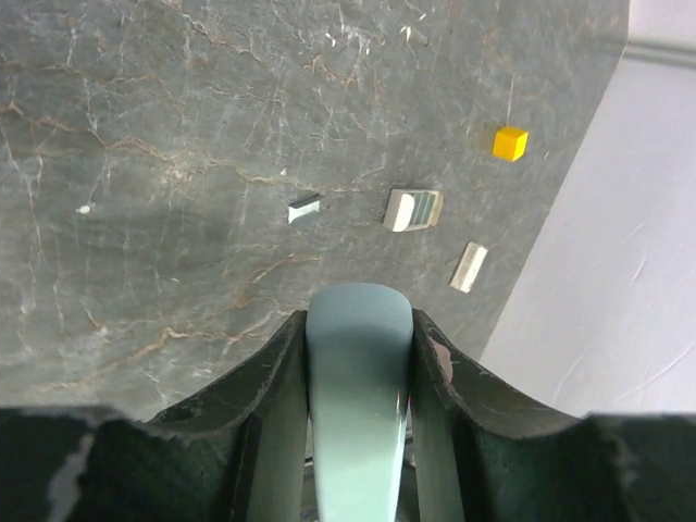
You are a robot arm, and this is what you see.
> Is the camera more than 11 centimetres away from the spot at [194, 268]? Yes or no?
Yes.
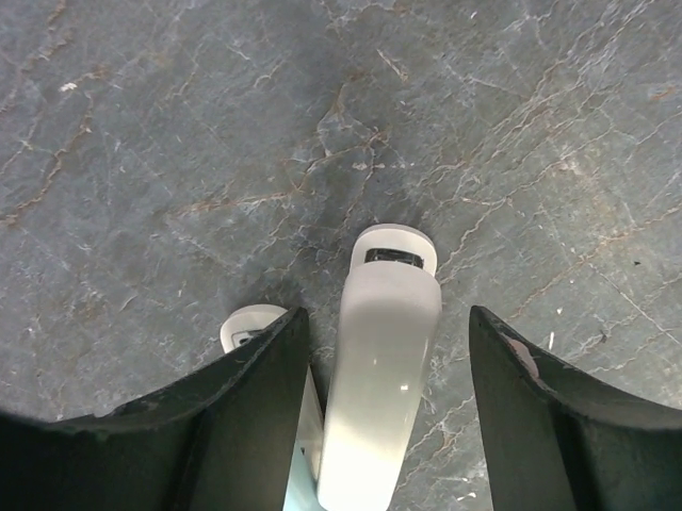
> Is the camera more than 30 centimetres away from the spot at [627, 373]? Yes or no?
No.
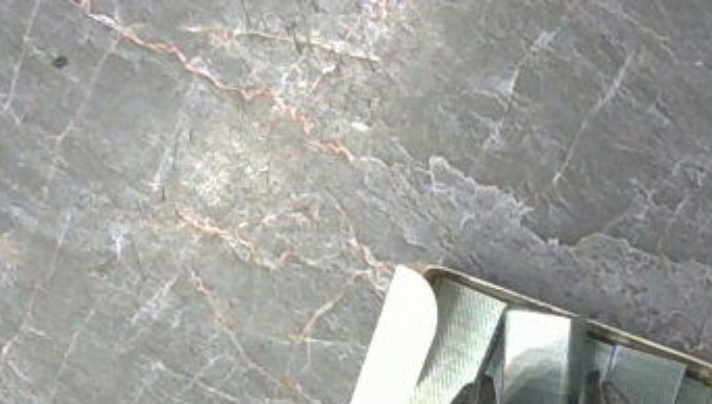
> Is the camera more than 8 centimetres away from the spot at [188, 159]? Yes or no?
Yes.
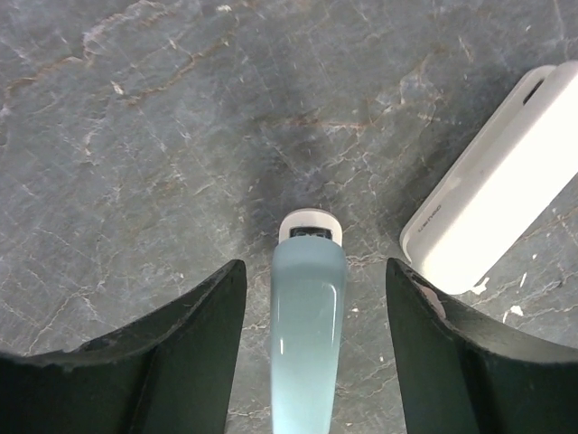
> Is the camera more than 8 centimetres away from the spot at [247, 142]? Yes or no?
Yes.
